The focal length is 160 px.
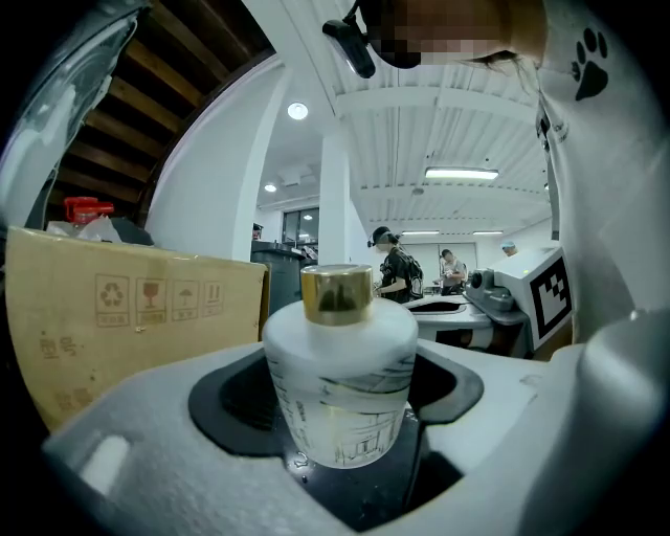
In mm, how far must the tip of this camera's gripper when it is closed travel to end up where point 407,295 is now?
1368

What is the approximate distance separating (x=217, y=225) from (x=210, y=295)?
1.557ft

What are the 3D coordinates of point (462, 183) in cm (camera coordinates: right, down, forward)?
(235.7, -156.4, 235.8)

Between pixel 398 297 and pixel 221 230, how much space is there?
136.2 cm

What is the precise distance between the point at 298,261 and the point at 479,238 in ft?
18.310

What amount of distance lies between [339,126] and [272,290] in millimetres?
1705

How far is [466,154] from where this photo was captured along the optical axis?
1.639 meters

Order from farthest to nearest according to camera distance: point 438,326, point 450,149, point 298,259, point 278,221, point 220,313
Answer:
point 278,221, point 450,149, point 298,259, point 220,313, point 438,326

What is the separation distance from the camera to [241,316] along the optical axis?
1.104ft

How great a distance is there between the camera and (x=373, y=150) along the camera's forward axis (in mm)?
1907

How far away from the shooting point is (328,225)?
1.364m

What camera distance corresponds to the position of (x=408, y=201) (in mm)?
3204

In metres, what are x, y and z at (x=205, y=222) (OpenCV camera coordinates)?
(-0.618, -0.202, 0.598)

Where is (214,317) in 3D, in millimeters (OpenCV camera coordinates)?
(-245, 103, 258)

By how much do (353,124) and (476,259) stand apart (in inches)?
199.34

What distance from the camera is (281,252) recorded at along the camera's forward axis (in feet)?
3.176

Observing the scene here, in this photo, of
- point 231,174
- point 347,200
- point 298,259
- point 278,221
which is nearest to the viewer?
point 231,174

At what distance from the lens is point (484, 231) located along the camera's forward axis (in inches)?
138.79

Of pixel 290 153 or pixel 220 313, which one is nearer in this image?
pixel 220 313

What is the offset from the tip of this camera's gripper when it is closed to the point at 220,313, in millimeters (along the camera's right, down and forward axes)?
(-249, 45, 163)

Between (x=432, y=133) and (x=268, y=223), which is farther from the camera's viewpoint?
(x=268, y=223)

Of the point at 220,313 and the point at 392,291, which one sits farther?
the point at 392,291

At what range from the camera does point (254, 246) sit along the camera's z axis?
31.47 inches

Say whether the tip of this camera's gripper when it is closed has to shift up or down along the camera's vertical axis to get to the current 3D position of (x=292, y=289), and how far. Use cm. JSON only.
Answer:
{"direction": "down", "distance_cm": 12.0}

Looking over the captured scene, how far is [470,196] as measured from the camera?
2.483 m

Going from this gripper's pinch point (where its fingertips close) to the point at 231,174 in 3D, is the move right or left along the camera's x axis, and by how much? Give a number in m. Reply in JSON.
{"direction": "left", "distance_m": 0.488}

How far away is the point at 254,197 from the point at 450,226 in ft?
15.724
